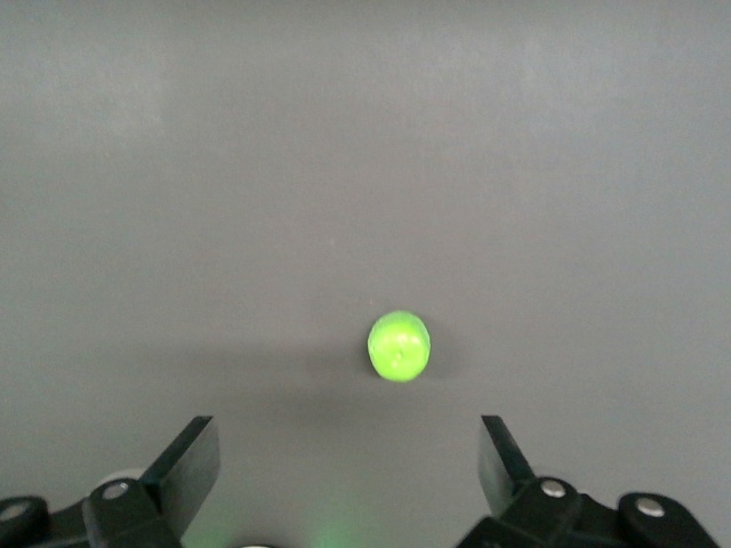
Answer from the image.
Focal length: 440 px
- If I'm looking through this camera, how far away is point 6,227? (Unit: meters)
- 0.549 meters
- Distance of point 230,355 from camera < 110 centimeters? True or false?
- true
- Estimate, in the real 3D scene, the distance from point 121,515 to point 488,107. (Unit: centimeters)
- 49.8 centimeters
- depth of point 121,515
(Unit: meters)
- 0.097 meters
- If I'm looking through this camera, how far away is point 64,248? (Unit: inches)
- 21.6 inches
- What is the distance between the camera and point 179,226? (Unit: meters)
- 0.534 meters
